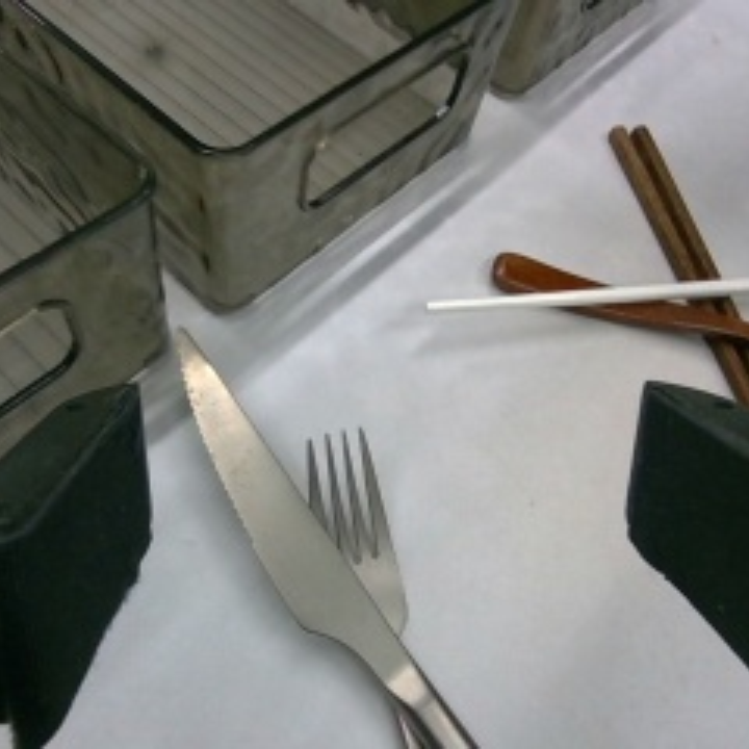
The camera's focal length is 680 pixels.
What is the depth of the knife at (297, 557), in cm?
18.7
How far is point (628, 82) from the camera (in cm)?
33.6
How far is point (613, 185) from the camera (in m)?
0.299
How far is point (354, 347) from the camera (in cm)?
24.2
